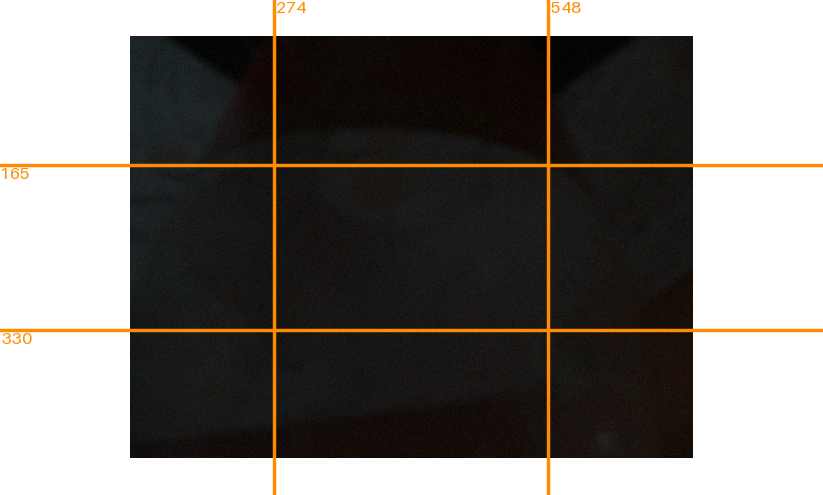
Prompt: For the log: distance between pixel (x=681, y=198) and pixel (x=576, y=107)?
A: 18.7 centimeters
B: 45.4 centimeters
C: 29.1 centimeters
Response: A

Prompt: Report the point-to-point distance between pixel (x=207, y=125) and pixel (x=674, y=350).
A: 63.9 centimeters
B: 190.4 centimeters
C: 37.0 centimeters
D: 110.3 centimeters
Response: A

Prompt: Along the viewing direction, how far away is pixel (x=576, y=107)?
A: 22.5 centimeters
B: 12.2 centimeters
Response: A

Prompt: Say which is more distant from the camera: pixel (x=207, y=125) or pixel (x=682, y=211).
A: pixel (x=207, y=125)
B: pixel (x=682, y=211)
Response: B

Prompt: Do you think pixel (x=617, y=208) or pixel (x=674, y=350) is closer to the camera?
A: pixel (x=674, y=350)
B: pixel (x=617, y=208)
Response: B

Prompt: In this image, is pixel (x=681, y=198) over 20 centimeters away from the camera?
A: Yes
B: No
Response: A

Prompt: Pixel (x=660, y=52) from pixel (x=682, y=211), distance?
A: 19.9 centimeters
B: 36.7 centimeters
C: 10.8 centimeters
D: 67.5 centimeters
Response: A

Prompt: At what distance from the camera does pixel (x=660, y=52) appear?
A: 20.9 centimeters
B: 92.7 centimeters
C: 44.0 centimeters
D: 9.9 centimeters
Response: A

